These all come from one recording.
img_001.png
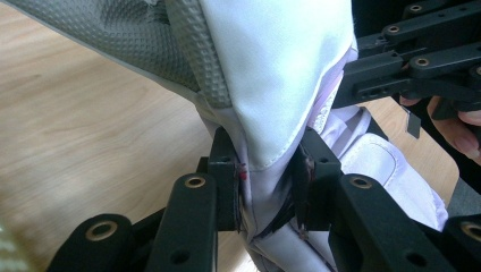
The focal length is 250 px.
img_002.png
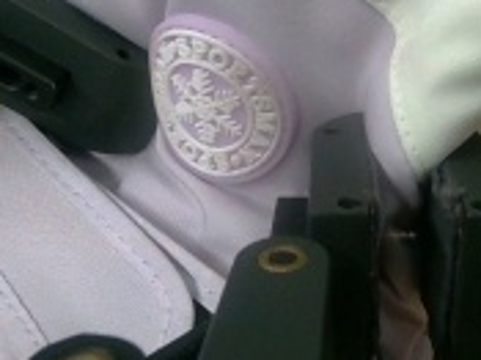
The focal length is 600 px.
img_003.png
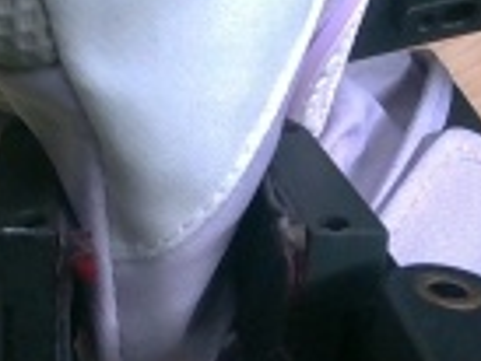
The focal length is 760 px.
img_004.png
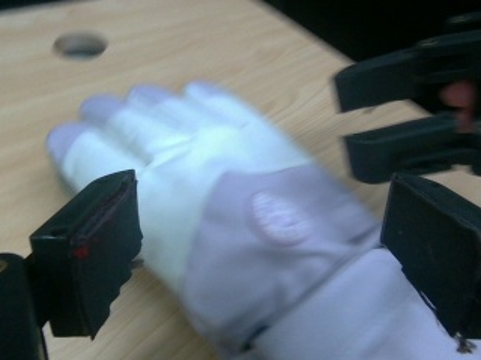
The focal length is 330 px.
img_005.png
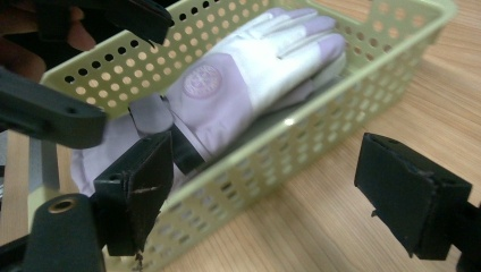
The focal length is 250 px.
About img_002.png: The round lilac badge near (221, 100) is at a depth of 102 millimeters.
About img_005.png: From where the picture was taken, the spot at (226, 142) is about 173 millimeters away.
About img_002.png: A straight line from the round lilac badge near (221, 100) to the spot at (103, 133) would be 24 millimeters long.
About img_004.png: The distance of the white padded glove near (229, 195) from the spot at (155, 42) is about 270 millimeters.
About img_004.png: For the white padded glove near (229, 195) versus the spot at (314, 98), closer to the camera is the white padded glove near (229, 195).
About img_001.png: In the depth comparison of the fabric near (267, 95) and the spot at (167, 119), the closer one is the fabric near (267, 95).
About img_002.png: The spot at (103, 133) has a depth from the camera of 112 millimeters.
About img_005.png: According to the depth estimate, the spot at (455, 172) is 179 millimeters from the camera.
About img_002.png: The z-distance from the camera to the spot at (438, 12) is 81 millimeters.
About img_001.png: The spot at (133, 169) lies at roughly 221 millimeters from the camera.
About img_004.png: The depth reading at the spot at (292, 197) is 157 millimeters.
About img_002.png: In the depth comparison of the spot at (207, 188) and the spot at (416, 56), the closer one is the spot at (416, 56).
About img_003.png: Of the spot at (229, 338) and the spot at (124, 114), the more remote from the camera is the spot at (229, 338).
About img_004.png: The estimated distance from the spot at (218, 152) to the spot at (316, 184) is 54 millimeters.
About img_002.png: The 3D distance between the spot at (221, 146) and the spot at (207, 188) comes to 16 millimeters.
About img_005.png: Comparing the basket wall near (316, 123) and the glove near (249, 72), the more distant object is the glove.
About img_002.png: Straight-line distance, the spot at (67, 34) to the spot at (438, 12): 56 millimeters.
